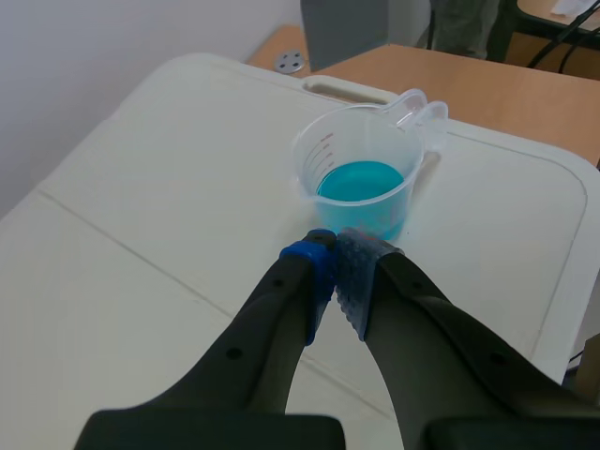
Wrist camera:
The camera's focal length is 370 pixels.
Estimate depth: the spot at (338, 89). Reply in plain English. Approximately 44.4 cm.
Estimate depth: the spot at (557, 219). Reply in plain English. Approximately 28.9 cm.
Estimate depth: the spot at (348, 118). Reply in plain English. Approximately 29.3 cm.
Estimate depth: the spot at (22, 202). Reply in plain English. Approximately 42.8 cm.
